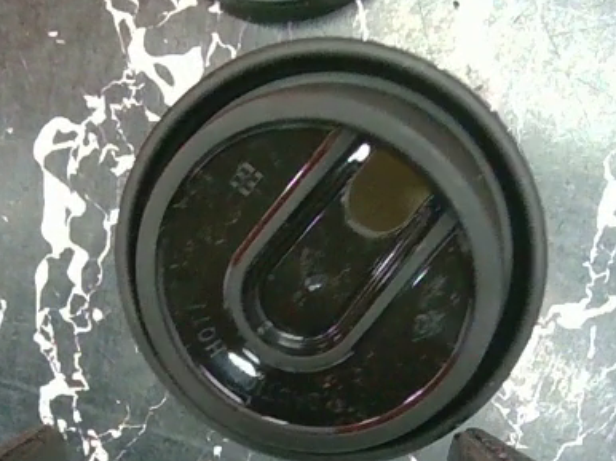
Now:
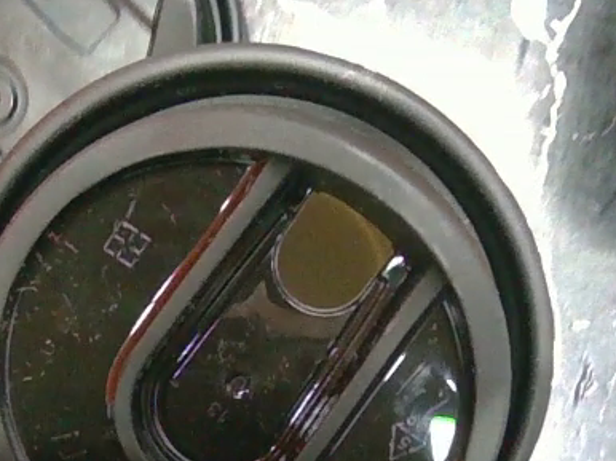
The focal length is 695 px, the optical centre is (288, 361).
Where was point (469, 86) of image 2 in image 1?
out of view
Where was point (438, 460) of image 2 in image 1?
moved
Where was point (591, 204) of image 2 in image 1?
out of view
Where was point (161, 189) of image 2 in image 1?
moved
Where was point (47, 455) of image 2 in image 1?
moved
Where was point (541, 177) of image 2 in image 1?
out of view
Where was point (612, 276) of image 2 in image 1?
out of view
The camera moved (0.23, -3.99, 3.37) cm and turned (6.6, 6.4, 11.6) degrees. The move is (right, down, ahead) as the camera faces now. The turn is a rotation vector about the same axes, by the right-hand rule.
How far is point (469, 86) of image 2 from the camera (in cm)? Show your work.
In image 1: out of view, so can't triangulate
Depth by eye ≈ 19.4 cm
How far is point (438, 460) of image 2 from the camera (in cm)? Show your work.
In image 1: it moved, so can't triangulate
Depth by eye ≈ 9.9 cm
